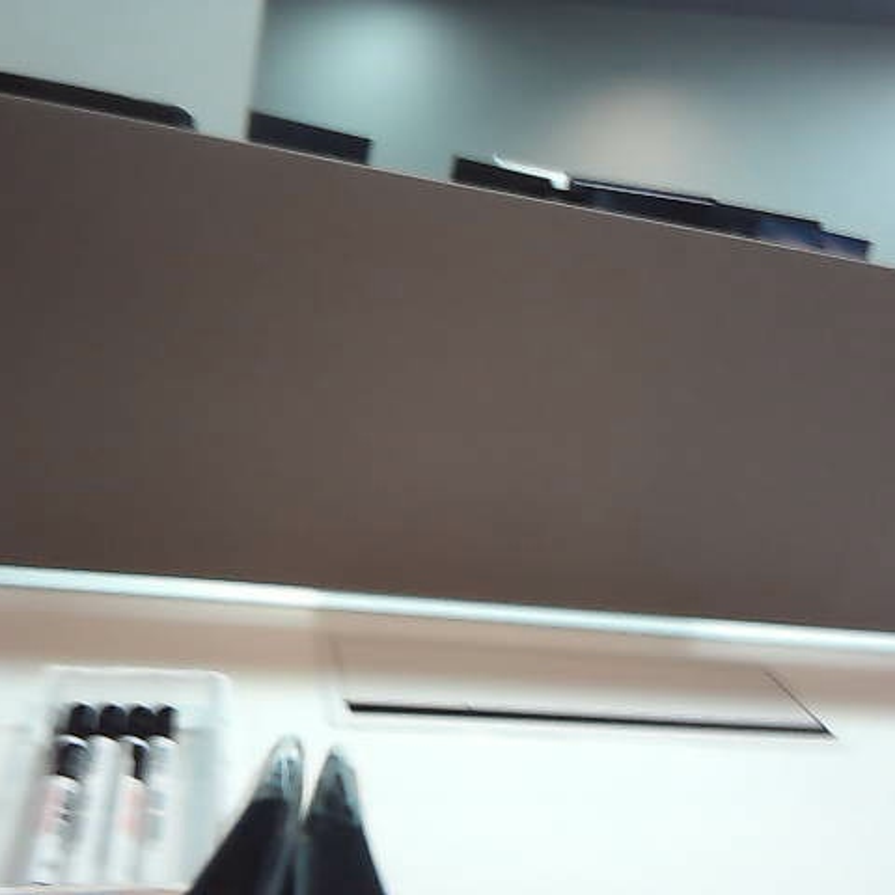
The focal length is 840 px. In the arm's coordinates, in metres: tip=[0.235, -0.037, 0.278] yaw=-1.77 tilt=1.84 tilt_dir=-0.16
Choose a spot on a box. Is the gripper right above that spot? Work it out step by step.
Box: pixel (202, 785)
Spot straight below the gripper: below the image
Offset right in the image ≈ -0.056 m
Offset up in the image ≈ 0.309 m
Image right, in the arm's axes = (cos(yaw), sin(yaw)) = (cos(-1.77), sin(-1.77)) = (-0.198, -0.980)
Image up, in the arm's axes = (-sin(yaw), cos(yaw)) = (0.980, -0.198)
Move = offset right × image right + offset up × image up = -0.056 × (-0.198, -0.980) + 0.309 × (0.980, -0.198) = (0.314, -0.006) m
Goal = tip + move = (0.235, -0.037) + (0.314, -0.006) = (0.549, -0.043) m
Length of the move = √(0.314² + (-0.006)²) = 0.314 m
Lined up (within 0.02 m)? 0.314 ≥ 0.02, so no
